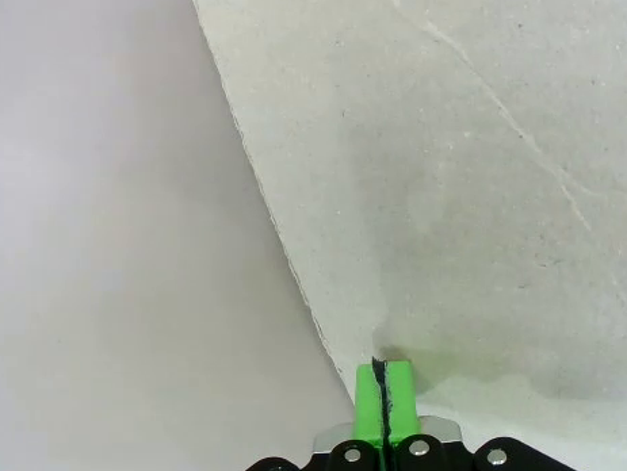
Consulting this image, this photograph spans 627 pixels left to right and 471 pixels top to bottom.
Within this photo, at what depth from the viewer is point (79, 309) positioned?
9.33 inches

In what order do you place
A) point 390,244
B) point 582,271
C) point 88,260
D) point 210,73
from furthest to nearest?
point 88,260, point 210,73, point 390,244, point 582,271

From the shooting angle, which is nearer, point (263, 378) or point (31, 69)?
point (31, 69)

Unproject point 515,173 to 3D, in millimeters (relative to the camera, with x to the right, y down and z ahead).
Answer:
(46, -15, 106)

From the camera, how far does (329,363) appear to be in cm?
22.7

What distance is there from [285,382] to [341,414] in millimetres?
35

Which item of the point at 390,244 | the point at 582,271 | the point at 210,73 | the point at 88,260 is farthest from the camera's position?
the point at 88,260

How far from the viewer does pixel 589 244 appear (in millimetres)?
103

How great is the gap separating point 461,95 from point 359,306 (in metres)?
0.07

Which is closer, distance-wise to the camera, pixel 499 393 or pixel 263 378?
pixel 499 393

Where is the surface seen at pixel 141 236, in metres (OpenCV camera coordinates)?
(-0.077, 0.000, 0.211)

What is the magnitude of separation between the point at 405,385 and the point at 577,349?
0.05 m

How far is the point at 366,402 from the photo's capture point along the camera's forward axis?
129 mm

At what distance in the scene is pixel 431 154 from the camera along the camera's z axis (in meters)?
0.12

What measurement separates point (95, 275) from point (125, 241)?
0.03 meters

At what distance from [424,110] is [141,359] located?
0.666 ft

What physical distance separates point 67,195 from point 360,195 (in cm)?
14.9

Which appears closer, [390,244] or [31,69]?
[390,244]

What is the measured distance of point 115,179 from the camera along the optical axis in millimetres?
200

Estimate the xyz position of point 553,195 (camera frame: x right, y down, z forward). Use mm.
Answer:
(55, -10, 103)

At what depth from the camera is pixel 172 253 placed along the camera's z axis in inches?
8.37

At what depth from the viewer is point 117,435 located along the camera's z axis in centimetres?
28.1

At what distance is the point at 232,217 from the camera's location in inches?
7.90
